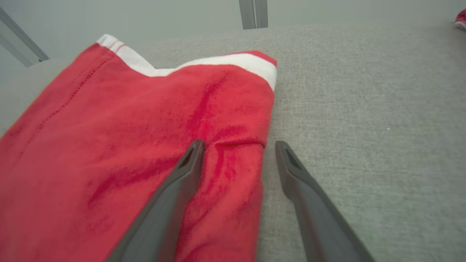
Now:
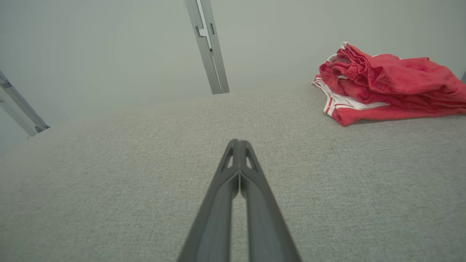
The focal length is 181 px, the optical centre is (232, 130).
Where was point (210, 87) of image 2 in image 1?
[241, 18]
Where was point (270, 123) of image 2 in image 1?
[399, 115]
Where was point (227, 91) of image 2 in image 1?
[265, 24]
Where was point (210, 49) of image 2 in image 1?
out of view
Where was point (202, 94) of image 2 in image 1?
[229, 30]
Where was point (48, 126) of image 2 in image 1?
[51, 60]
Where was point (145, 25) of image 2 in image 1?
out of view
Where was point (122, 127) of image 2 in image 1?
hidden
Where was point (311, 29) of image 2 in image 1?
out of view
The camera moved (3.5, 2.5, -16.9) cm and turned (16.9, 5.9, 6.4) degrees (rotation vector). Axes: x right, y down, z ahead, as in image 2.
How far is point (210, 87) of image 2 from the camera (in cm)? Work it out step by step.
In image 1: (241, 18)
Lens distortion: small
Without the rotation = (241, 18) rotated by (-16.9, -5.9, -6.4) degrees = (214, 82)
Parallax in y = 82 - 87 = -5 px, too small to triangulate
Estimated depth ~ 76.3 cm
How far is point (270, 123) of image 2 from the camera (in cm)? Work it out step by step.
In image 1: (399, 115)
Lens distortion: too large to triangulate
Estimated depth ~ 29.2 cm
